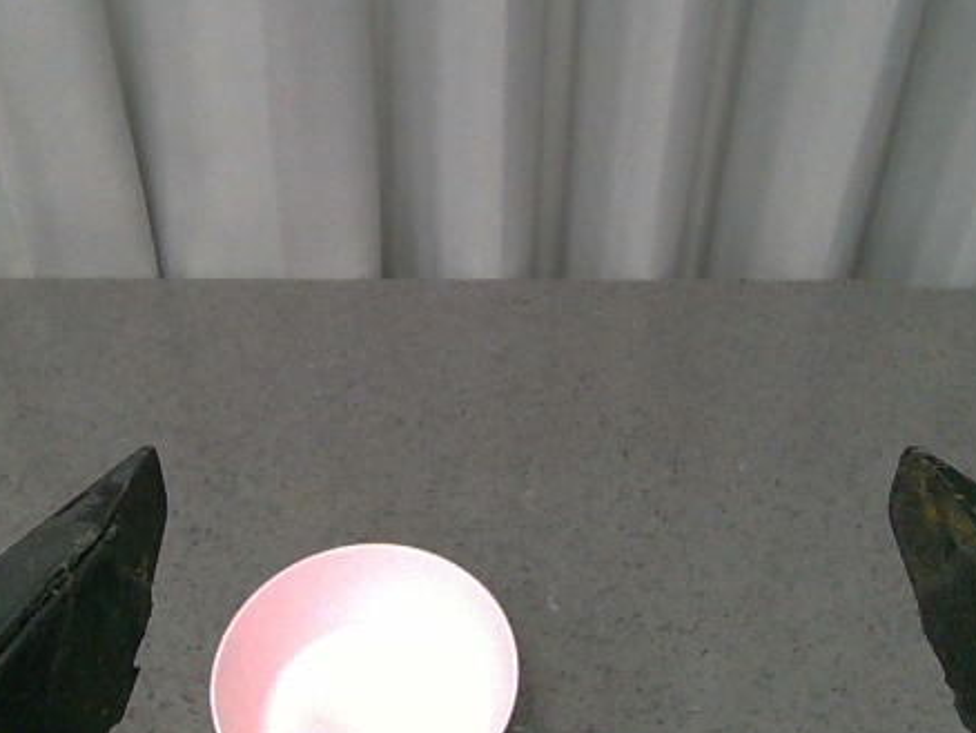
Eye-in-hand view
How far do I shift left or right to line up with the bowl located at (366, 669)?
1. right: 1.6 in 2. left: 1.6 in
2
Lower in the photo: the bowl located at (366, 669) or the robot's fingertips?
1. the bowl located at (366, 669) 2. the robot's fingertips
1
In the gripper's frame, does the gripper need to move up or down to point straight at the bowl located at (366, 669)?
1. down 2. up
1
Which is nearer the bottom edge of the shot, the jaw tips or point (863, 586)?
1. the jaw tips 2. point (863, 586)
2
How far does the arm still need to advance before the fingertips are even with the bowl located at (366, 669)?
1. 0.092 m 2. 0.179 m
2
